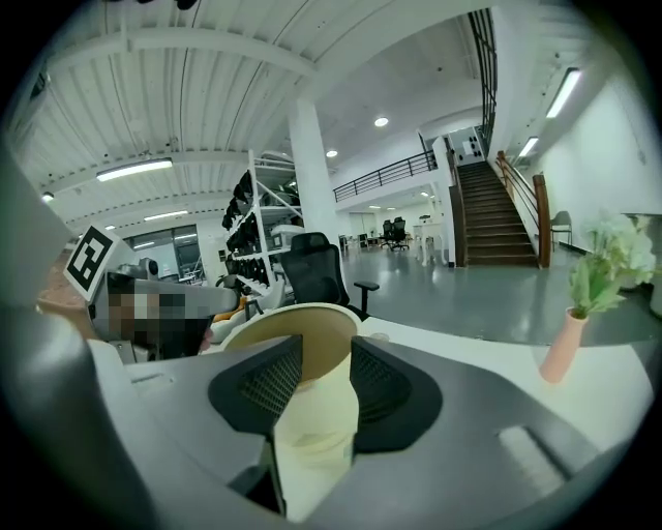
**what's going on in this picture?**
a gripper with two black fingers is around a cream container on a white surface, in a big open room with office chairs and a staircase.

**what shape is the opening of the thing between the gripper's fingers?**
round

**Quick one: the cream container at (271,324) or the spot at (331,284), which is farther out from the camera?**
the spot at (331,284)

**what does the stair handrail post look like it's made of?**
brown wood

